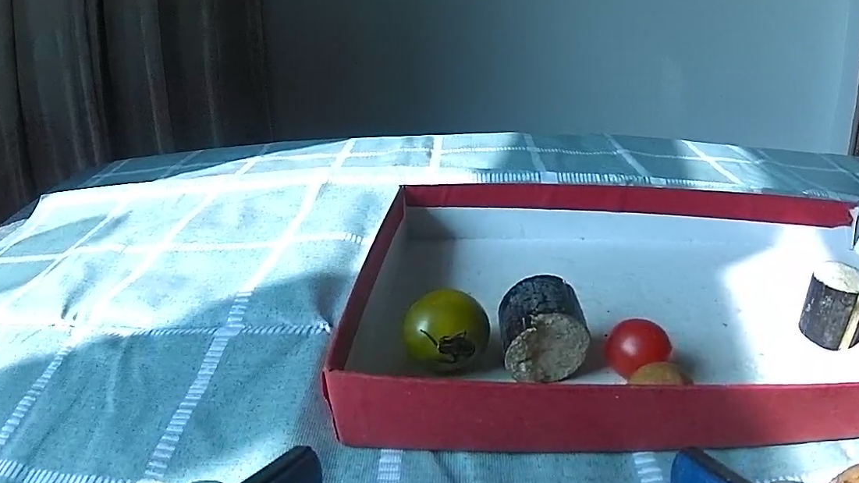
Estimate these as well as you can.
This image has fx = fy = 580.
1. If the red tray near [718, 266] had to be moved to sit on the centre marker, should it go right or left?
left
2. Which appears later when sweeping across the photo from left to right, the red tomato near [637, 343] or the yellow-green tomato near [445, 329]?
the red tomato
3. If I exchange the positions of the yellow-green tomato near [445, 329] and the red tomato near [637, 343], which way does the yellow-green tomato near [445, 329] travel in this photo, left or right?
right
